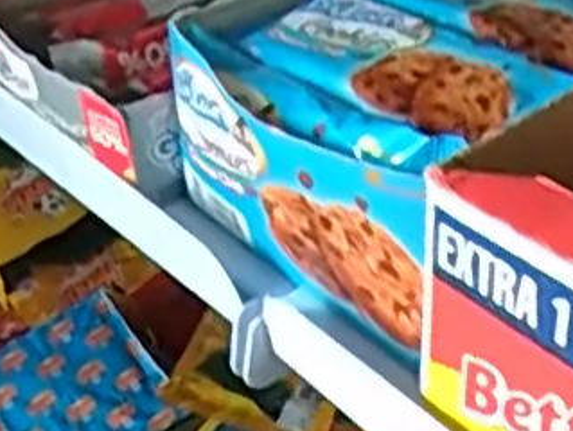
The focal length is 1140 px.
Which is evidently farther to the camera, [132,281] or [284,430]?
[132,281]

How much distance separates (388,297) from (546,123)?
0.223ft

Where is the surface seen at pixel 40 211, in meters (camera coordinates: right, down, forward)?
(-0.184, -0.003, 0.856)

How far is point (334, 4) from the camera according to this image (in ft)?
1.275

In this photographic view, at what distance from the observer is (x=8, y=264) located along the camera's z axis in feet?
2.762

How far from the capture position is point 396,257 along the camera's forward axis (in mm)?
320

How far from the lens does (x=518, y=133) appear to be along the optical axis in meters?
0.299

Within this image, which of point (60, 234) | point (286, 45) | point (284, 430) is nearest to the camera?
point (286, 45)

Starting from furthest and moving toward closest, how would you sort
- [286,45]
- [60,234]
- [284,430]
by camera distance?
[60,234]
[284,430]
[286,45]

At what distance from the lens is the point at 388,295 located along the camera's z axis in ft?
1.080

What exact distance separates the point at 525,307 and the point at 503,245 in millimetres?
18

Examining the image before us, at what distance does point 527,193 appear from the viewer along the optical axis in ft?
0.885

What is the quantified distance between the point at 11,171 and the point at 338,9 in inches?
20.84

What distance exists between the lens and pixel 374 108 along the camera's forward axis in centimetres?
33.2

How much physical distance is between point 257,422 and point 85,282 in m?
0.185

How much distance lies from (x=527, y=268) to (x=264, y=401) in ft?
1.792

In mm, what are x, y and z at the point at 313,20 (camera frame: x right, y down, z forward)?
(9, -65, 380)

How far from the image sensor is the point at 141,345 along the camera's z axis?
2.716 ft

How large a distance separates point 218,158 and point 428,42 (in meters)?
0.078

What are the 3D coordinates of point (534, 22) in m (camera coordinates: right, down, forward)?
(0.081, -0.063, 0.372)

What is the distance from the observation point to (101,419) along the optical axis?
783mm

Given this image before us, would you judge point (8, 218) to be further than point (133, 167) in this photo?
Yes
